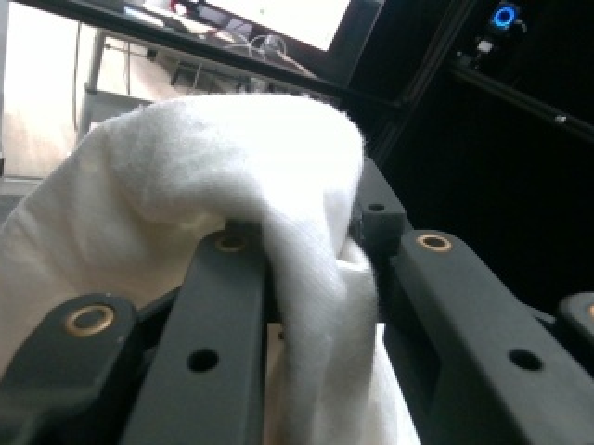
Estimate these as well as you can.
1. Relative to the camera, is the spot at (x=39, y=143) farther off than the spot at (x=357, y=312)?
Yes.
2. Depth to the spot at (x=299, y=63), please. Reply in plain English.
Depth: 1.84 m.
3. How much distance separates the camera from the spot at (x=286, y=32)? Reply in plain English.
The depth is 1.74 m.
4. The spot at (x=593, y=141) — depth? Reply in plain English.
1.13 m.
